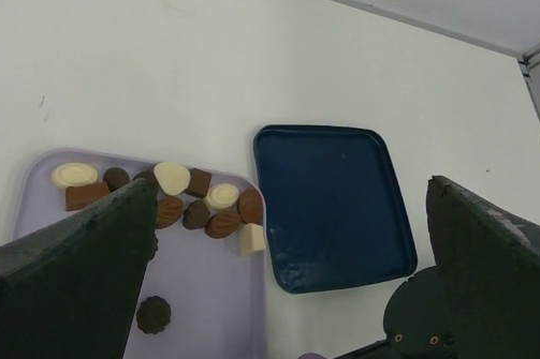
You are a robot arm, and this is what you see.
- Quick one: depth of the tray near (340, 242)? Roughly is fine.
- The tray near (340, 242) sits about 0.51 m away.
- How far do I shift left or right to line up with the chocolate near (195, 219)? Roughly is fine.
- Roughly 0.09 m left.
- In which lateral direction, left or right, does the tray near (340, 242) sit relative to the gripper?
- The tray near (340, 242)? right.
- Report the depth value at the chocolate near (195, 219). Roughly is fine.
- It's about 0.43 m away.
